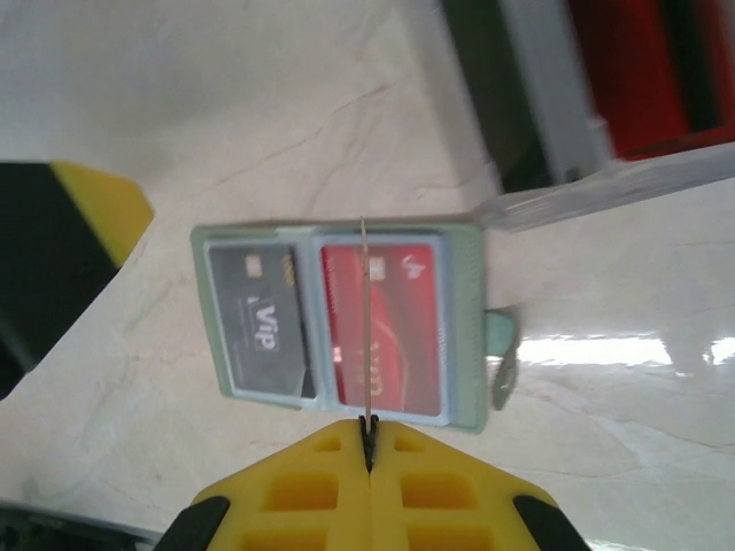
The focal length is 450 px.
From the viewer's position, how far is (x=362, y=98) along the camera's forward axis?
0.197 metres

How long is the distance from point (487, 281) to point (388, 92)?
93mm

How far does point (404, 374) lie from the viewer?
22.6 centimetres

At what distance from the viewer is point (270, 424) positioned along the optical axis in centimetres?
27.6

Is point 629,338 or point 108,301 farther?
point 108,301

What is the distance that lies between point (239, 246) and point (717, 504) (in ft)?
0.824

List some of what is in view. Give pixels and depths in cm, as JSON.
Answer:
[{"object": "grey card", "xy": [262, 321], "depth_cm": 24.6}, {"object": "red card", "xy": [402, 333], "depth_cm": 21.8}, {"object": "holder", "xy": [465, 333], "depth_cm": 21.1}]

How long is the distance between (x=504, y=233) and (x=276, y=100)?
12.2cm

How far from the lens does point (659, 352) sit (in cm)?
18.3

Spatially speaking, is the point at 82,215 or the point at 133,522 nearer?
the point at 82,215

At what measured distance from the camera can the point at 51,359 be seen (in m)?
0.340

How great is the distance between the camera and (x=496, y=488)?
0.064 m

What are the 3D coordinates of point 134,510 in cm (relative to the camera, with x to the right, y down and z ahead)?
(-18.2, 18.7, 35.9)

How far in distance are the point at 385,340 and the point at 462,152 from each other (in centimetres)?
9.5

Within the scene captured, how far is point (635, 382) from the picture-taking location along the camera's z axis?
0.190 meters

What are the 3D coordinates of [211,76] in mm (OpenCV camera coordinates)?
(-74, -99, 221)

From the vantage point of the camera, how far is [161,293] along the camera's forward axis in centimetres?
27.7

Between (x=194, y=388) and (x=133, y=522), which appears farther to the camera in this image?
(x=133, y=522)
